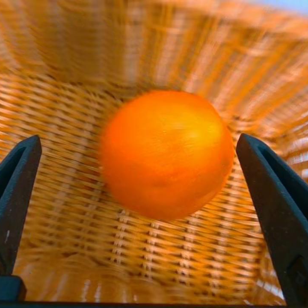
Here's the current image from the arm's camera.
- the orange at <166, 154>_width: 7 centimeters.
